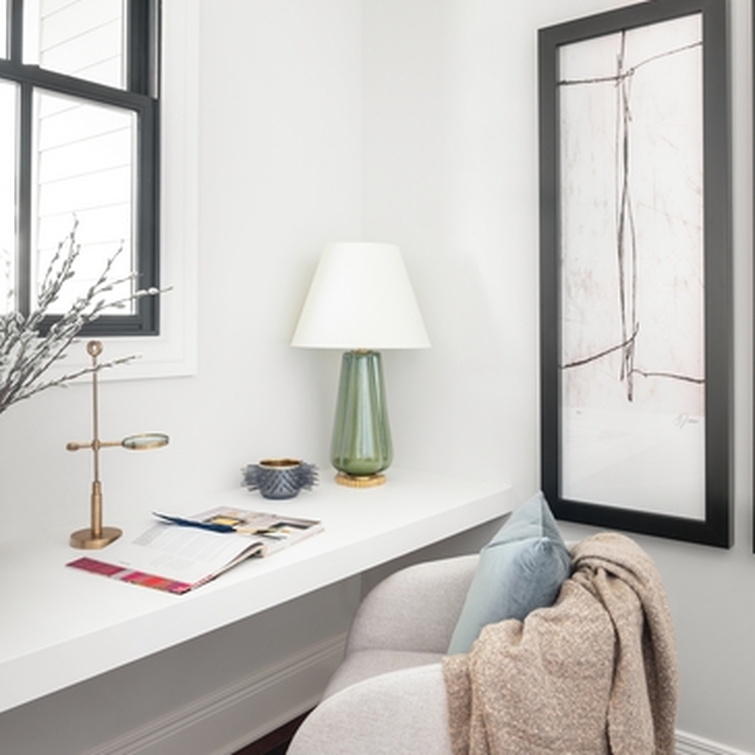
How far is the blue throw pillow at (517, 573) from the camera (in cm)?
135.5
